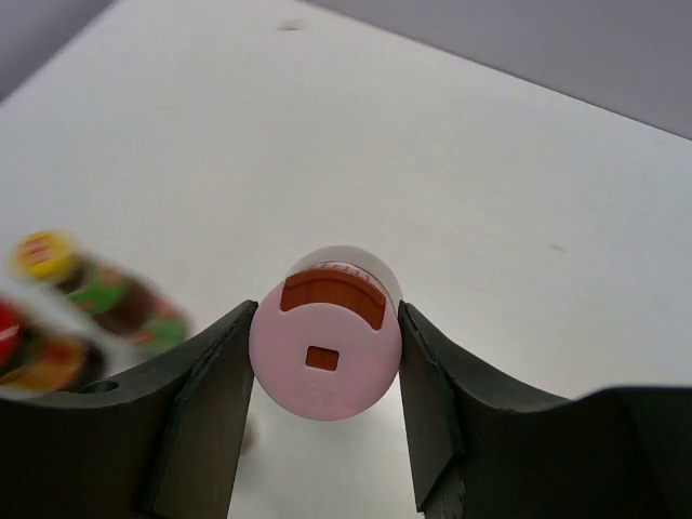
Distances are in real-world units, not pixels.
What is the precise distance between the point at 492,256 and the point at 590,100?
264 millimetres

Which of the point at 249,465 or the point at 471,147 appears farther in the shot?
the point at 471,147

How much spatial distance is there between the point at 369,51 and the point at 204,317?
16.27 inches

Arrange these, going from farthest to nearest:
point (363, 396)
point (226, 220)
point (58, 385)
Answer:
1. point (226, 220)
2. point (58, 385)
3. point (363, 396)

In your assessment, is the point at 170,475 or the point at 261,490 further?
the point at 261,490

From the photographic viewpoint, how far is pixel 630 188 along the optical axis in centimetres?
48.0

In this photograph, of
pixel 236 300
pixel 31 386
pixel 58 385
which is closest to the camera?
pixel 31 386

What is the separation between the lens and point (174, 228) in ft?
1.55

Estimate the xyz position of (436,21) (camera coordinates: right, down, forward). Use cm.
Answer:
(11.6, -31.7, 54.3)

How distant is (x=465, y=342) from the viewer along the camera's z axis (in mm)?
414

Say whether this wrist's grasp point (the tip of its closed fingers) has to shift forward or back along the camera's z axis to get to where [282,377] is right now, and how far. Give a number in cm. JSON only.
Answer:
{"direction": "back", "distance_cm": 2.5}

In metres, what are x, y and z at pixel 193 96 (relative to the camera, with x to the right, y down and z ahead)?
(-0.201, -0.222, 0.551)

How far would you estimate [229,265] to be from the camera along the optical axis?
45.3 cm

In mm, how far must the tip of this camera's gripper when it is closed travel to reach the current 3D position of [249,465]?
288

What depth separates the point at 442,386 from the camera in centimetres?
8.3

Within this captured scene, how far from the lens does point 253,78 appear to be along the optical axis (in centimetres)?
56.1

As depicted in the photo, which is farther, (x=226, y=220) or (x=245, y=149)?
(x=245, y=149)

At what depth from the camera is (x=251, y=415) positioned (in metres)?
0.39

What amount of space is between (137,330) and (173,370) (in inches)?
11.37

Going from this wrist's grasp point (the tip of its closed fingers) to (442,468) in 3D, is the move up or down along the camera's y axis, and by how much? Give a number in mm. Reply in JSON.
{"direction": "down", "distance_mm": 23}

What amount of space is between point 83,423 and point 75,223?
0.52 metres

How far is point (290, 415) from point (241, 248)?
0.18 metres

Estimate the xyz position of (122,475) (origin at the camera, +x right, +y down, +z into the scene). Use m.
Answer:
(-0.032, 0.030, 0.060)

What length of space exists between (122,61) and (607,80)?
0.63 metres

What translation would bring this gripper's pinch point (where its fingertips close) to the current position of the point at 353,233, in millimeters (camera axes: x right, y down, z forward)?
(14, -53, 316)

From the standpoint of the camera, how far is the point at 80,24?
2.046 feet

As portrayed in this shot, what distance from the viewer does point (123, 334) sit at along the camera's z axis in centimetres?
33.6
